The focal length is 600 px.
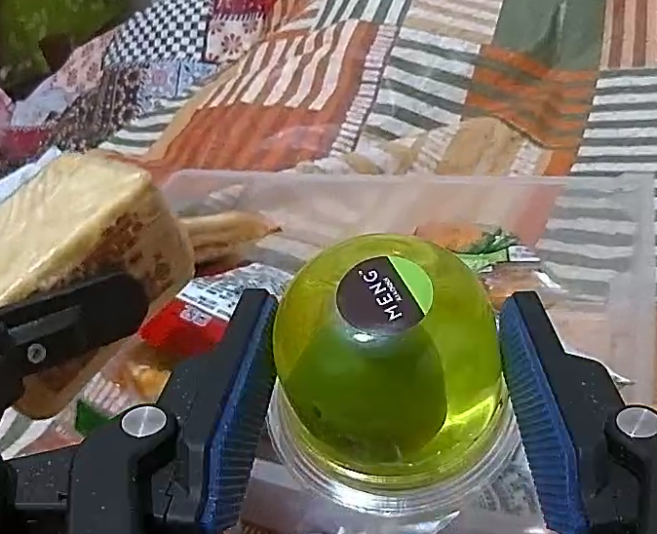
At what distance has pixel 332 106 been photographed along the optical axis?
1.653 feet

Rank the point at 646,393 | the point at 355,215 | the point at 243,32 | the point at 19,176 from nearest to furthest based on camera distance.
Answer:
the point at 646,393
the point at 355,215
the point at 19,176
the point at 243,32

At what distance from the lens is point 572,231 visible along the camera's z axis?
0.253 metres

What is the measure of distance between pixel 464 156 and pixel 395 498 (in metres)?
0.349

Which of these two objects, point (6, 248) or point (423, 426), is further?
point (6, 248)

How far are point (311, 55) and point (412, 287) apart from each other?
1.588 ft

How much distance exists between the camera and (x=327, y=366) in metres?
0.101

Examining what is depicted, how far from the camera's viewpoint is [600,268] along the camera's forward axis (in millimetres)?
263

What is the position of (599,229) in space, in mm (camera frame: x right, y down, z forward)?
(119, -14, 248)

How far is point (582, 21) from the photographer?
1.645ft

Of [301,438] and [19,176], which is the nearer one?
[301,438]

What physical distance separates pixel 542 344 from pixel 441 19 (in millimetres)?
490

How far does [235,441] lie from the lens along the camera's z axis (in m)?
0.087

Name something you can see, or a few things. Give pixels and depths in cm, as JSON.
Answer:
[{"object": "green jelly cup", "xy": [389, 355], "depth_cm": 9.8}]

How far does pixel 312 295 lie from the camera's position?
10.8cm

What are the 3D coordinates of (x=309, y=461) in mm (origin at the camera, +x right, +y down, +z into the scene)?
(-4, 40, 120)

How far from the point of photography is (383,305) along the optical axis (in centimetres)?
10.0

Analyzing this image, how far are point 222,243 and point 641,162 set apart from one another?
29.5cm
